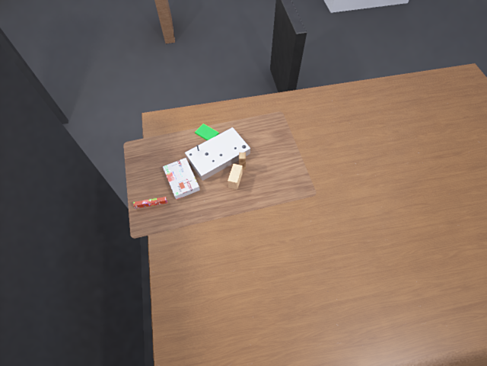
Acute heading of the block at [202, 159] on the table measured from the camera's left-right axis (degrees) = 34 degrees
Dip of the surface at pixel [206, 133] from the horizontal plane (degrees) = 1 degree
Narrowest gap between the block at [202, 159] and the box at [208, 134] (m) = 0.008 m
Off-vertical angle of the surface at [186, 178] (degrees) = 90 degrees
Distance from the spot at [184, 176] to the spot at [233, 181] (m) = 0.153 m
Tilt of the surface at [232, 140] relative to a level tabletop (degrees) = 0 degrees
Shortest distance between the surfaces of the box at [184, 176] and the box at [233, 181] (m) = 0.086 m
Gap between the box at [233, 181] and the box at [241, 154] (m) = 0.009 m
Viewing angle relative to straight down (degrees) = 30 degrees
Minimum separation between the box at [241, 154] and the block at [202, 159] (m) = 0.011 m
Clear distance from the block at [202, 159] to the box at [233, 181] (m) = 0.025 m
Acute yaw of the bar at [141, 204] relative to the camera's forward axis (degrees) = 80 degrees
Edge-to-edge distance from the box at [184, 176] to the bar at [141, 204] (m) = 0.024 m
